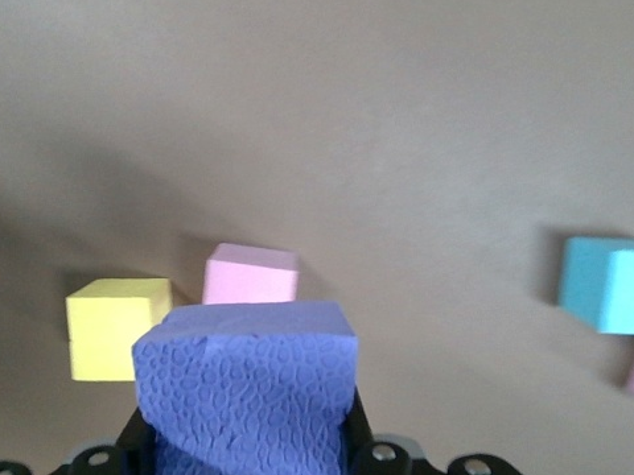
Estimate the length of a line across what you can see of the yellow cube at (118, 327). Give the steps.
True size ≈ 7.6 cm
Edges: (118, 279), (118, 380)
Apparent size = 380 − 279 = 101 px
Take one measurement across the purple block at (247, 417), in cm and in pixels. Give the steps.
True size ≈ 5.1 cm
Edges: (145, 417), (344, 417)
Apparent size = 344 − 145 = 199 px
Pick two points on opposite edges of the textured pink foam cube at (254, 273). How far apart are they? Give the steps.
True size ≈ 6.2 cm
Edges: (206, 273), (297, 273)
Apparent size = 297 − 206 = 91 px
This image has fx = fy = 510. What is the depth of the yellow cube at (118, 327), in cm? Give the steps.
Depth = focal length × true size ÷ apparent size = 510 × 7.6 ÷ 101 = 38.4 cm
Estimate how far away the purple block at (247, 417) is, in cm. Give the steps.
Depth = focal length × true size ÷ apparent size = 510 × 5.1 ÷ 199 = 13.1 cm
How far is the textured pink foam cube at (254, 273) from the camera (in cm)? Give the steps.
Depth = focal length × true size ÷ apparent size = 510 × 6.2 ÷ 91 = 34.7 cm
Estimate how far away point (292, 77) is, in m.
0.39
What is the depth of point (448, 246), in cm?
40.7
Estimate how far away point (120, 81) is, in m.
0.40
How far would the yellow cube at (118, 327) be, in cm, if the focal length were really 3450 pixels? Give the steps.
Depth = focal length × true size ÷ apparent size = 3450 × 7.6 ÷ 101 = 259.6 cm
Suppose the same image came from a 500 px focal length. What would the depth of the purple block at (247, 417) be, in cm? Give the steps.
Depth = focal length × true size ÷ apparent size = 500 × 5.1 ÷ 199 = 12.8 cm
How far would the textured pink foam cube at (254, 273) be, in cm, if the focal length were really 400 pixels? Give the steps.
Depth = focal length × true size ÷ apparent size = 400 × 6.2 ÷ 91 = 27.3 cm
